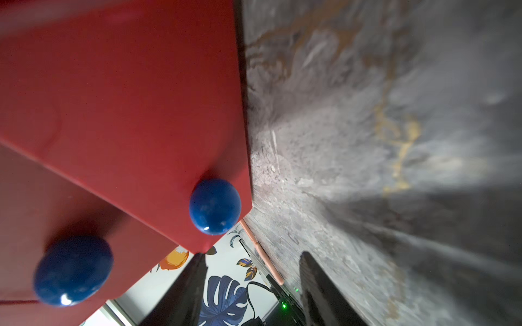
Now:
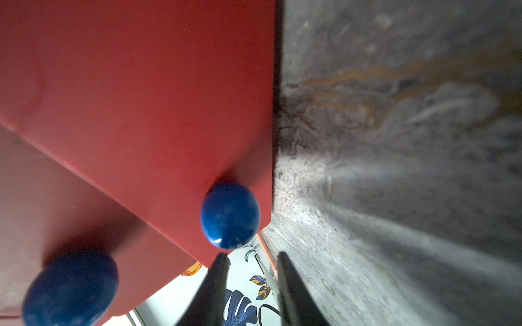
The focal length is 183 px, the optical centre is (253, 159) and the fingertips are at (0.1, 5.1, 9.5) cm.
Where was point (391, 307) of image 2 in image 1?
[330, 231]
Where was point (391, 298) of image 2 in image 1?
[328, 223]
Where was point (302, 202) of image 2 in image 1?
[261, 164]
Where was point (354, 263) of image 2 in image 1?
[302, 204]
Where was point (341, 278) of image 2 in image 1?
[299, 223]
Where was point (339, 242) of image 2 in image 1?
[290, 189]
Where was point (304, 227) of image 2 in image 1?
[267, 188]
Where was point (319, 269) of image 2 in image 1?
[285, 224]
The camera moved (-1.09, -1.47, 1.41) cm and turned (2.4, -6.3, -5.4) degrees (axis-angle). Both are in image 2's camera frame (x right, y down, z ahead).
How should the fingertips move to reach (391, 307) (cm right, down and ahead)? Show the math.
Match in image 1: (330, 231)
Lens distortion: small
Without the rotation = (330, 231) rotated by (-2.4, 6.3, 5.4) degrees = (348, 253)
Shift in y = 253 − 307 = -54 px
Pixels from centre = 253 − 159 = 94 px
Depth = (focal length × move down − pixels from centre × move ahead) ÷ shift = (183 × (-1.47) − 94 × 1.41) ÷ (-54) = (-269.01 − 132.54) ÷ (-54) = -401.55 ÷ (-54) = 7.4 cm
Right of the camera ≈ 5.7 cm
Down from the camera ≈ 5.7 cm
From the fingertips = (right, down, depth) − fingertips = (5.7, 5.7, 7.4) − (0.1, 5.1, 9.5) = (5.6, 0.6, -2.1) cm
Between the fingers? no
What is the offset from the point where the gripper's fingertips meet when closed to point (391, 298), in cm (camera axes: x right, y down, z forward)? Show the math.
Match in image 1: (328, 223)
Lens distortion: small
Without the rotation = (328, 223) rotated by (-2.4, 6.3, 5.4) degrees = (347, 244)
Shift in y = 244 − 298 = -54 px
Pixels from centre = 244 − 159 = 85 px
Depth = (focal length × move down − pixels from centre × move ahead) ÷ shift = (183 × (-1.47) − 85 × 1.41) ÷ (-54) = (-269.01 − 119.85) ÷ (-54) = -388.86 ÷ (-54) = 7.2 cm
Right of the camera ≈ 5.5 cm
Down from the camera ≈ 5.1 cm
From the fingertips = (right, down, depth) − fingertips = (5.5, 5.1, 7.2) − (0.1, 5.1, 9.5) = (5.4, 0.0, -2.3) cm
Between the fingers? no
